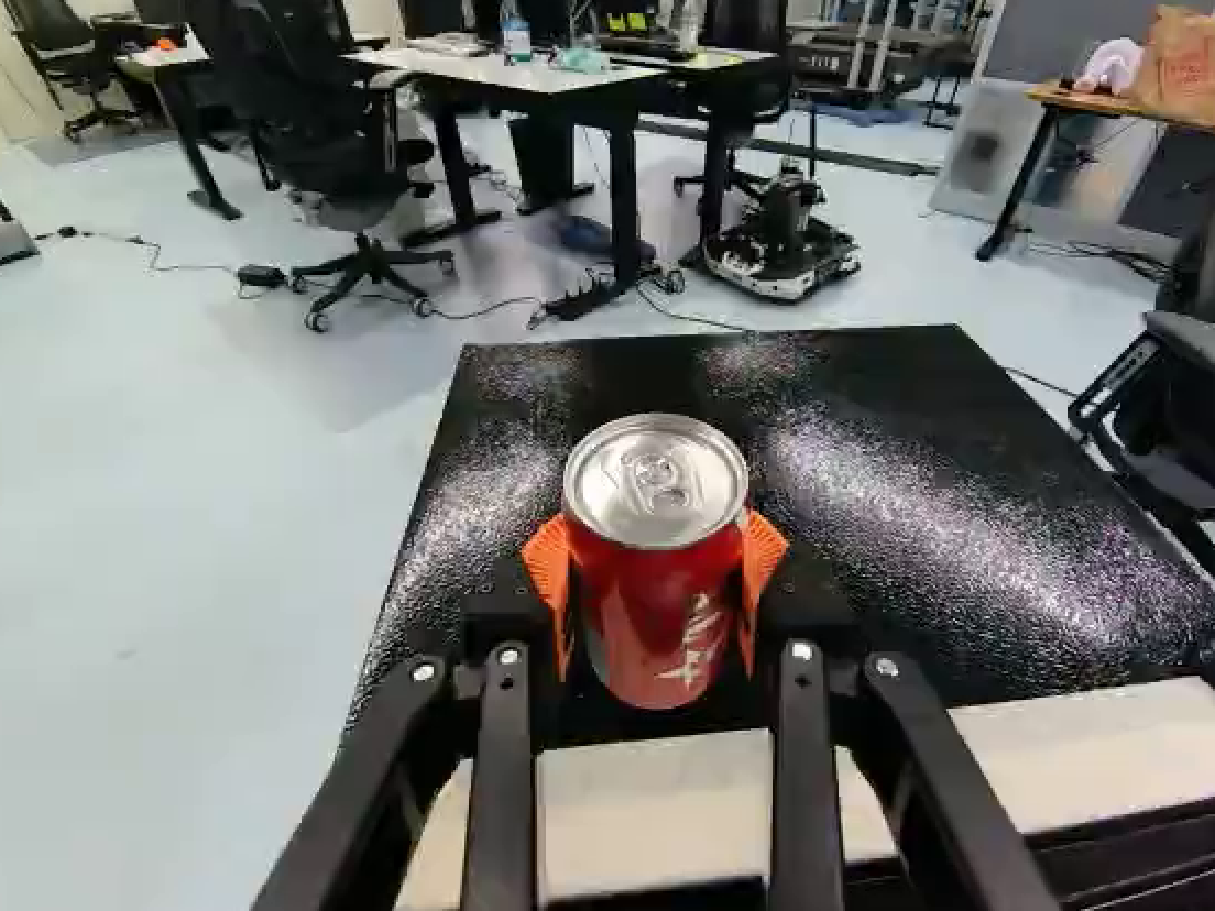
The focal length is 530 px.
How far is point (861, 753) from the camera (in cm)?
11.8
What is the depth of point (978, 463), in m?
0.37
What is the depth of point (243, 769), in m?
0.91
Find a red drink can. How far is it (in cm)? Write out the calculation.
Pixel: (659, 606)
Endpoints: (575, 561), (740, 561)
Size in the image = 740 - 575 = 165 px
Real size ≈ 4.9 cm
Distance = focal length · real size / size in the image = 530 · 4.9 / 165 = 15.7 cm
